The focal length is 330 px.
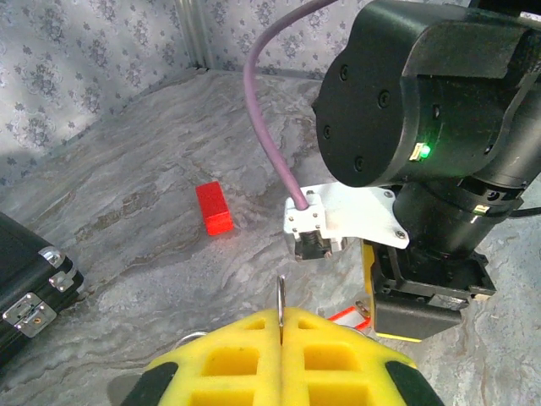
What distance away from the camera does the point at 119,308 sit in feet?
1.072

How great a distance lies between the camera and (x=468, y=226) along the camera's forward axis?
185 mm

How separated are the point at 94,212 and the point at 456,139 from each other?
17.21 inches

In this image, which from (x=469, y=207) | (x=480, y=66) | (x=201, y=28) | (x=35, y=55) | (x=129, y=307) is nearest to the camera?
(x=480, y=66)

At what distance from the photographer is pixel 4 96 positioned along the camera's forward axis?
49.3 centimetres

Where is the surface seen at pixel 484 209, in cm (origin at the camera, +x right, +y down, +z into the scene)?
(11.3, 0.3, 17.7)

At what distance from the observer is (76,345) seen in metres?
0.303

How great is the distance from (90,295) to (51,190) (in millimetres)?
224

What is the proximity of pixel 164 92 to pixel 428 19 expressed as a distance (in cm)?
66.8

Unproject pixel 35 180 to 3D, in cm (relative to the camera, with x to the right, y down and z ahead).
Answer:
(-36.5, -3.5, 50.2)

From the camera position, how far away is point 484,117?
12.7cm

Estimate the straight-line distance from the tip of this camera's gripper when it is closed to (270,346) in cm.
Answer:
2.4

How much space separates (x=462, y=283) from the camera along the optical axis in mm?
190

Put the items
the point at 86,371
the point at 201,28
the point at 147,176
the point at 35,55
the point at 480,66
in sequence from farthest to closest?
the point at 201,28 → the point at 35,55 → the point at 147,176 → the point at 86,371 → the point at 480,66

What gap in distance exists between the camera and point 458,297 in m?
0.190

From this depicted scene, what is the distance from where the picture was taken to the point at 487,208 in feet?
0.579

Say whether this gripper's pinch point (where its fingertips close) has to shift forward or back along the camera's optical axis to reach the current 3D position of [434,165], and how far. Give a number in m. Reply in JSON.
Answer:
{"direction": "forward", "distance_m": 0.036}

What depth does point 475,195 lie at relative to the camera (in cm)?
17.2

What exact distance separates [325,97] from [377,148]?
0.041 m

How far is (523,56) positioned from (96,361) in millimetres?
358

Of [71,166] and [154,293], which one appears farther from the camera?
[71,166]

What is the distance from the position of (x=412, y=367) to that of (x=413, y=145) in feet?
0.260

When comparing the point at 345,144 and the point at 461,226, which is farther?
the point at 461,226

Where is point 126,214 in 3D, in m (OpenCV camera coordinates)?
(-0.191, 0.014, 0.425)

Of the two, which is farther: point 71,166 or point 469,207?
point 71,166

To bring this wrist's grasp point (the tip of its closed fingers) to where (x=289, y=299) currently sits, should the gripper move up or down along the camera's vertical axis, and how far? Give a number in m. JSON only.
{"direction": "down", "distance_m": 0.056}

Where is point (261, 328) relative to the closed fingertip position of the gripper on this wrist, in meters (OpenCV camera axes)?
(-0.004, -0.005, -0.013)
